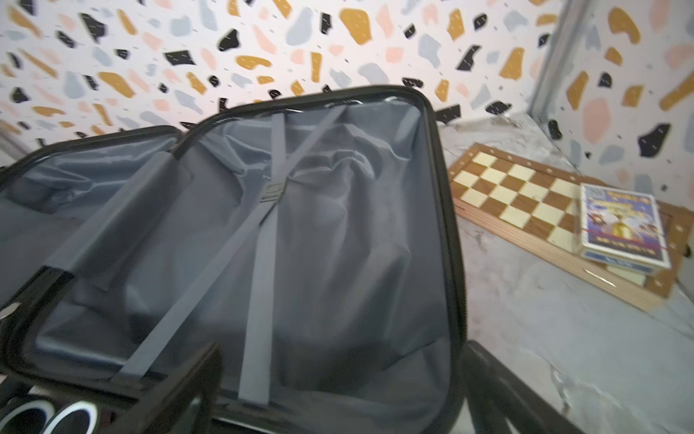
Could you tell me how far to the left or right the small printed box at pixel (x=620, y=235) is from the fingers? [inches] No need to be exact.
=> 11 in right
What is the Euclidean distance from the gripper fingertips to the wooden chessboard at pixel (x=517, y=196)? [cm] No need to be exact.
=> 31 cm
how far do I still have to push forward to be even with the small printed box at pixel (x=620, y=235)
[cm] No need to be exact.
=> 14 cm
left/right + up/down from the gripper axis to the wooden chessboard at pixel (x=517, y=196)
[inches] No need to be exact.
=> 9 in right and 1 in down
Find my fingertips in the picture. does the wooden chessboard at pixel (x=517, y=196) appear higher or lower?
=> higher
